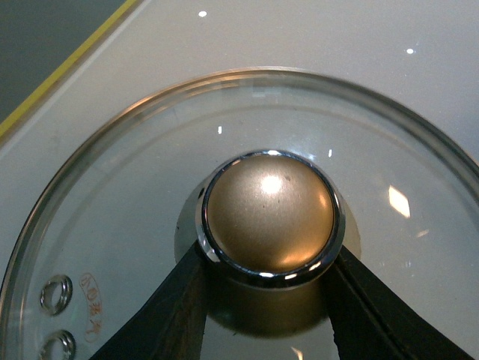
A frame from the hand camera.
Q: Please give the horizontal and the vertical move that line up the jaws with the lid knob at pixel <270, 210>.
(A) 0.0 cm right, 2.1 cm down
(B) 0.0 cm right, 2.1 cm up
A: B
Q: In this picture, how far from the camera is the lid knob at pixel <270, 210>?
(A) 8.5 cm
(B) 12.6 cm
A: A
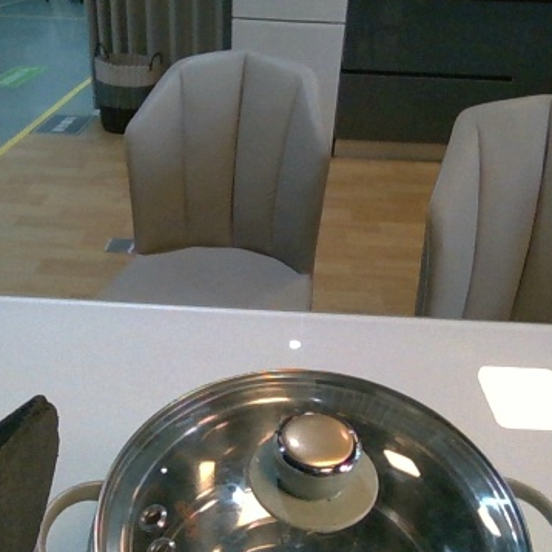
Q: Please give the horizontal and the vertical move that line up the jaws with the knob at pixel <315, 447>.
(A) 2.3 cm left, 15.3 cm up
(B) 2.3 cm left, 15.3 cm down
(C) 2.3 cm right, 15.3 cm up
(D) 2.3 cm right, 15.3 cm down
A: D
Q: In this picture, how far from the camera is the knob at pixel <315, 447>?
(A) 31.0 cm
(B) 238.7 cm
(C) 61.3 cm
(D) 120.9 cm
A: A
